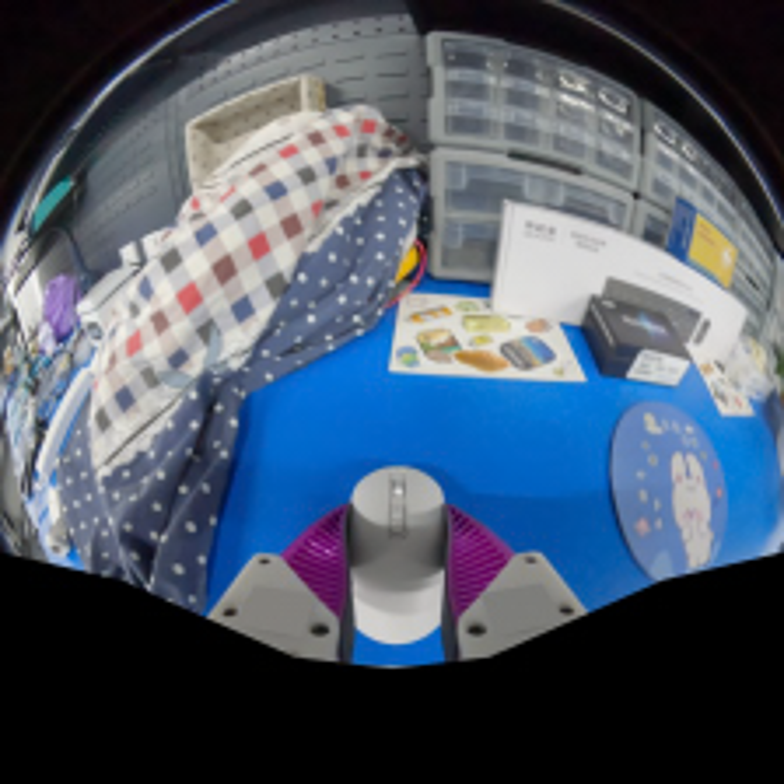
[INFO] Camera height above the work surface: 8 in
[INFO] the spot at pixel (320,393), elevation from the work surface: 0 in
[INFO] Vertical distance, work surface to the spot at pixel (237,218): 6 in
